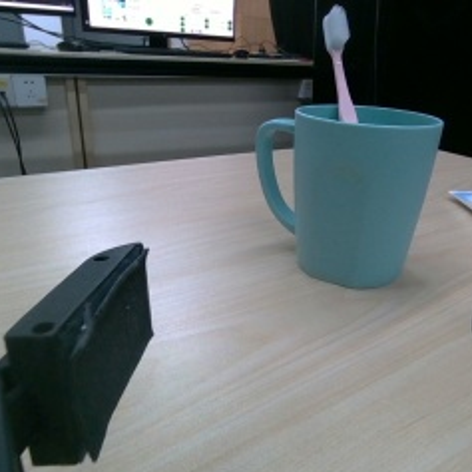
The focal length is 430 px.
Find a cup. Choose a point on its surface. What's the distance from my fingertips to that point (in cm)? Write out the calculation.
Where the fingertips would meet: at (308, 268), depth ≈ 11.4 cm
Cup: at (361, 196), depth ≈ 23.7 cm
Forward = object depth - fingertip depth = 23.7 - 11.4 = 12.3 cm
Right of the fingertips ≈ 4.0 cm
Down from the fingertips ≈ -3.1 cm
Straight-line distance = sqrt(forward^2 + right^2 + down^2) = sqrt(12.3^2 + 4.0^2 + (-3.1)^2) = 13.3 cm
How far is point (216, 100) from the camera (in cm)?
159.3
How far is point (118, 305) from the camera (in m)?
0.080
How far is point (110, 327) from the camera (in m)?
0.076
